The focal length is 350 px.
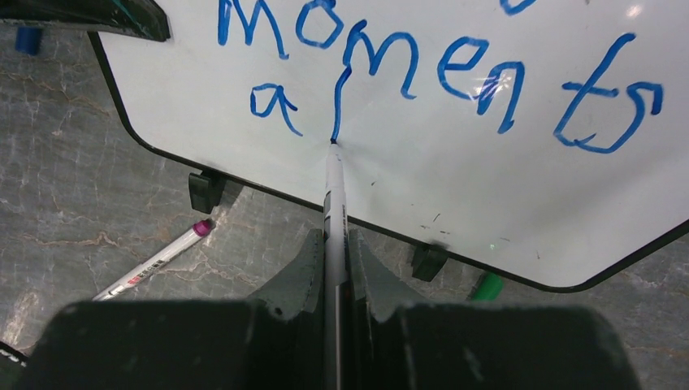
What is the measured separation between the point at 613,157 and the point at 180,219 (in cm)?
25.4

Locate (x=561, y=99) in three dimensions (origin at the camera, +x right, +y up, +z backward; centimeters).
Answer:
(8.4, 3.7, -13.3)

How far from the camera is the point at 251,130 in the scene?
191 millimetres

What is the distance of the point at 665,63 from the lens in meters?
0.115

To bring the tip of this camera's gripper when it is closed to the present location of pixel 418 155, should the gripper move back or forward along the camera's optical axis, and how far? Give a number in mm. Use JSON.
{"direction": "forward", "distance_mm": 23}

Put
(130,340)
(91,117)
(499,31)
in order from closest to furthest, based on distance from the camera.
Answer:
(130,340)
(499,31)
(91,117)

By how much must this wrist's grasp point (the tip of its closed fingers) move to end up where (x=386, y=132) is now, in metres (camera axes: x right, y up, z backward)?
(0.022, 0.048, -0.018)

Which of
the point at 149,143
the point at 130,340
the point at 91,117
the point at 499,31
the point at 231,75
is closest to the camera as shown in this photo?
the point at 130,340

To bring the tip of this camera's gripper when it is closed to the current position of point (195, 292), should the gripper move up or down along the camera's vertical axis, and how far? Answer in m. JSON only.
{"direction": "down", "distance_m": 0.053}

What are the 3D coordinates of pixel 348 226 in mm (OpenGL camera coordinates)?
(4, -21, -243)

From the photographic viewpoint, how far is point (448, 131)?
157 mm

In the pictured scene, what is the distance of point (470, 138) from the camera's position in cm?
15.7

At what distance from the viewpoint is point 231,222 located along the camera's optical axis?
0.250 m

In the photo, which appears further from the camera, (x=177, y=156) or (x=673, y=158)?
(x=177, y=156)

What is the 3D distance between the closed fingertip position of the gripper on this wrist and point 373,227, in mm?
76

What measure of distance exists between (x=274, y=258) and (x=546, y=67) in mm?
197

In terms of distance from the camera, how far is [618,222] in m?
0.166

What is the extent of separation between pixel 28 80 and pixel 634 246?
0.394 metres

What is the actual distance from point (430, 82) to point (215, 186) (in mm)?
150

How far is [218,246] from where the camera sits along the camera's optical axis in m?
0.251

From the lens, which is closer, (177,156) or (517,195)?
(517,195)

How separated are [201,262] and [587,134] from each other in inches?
9.49

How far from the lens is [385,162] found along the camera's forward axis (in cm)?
18.1

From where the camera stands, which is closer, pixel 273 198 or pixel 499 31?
pixel 499 31

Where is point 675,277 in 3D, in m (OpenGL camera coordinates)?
(0.231, -0.056, -0.241)

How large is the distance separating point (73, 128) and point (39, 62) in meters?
0.052

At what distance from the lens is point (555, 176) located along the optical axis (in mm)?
158
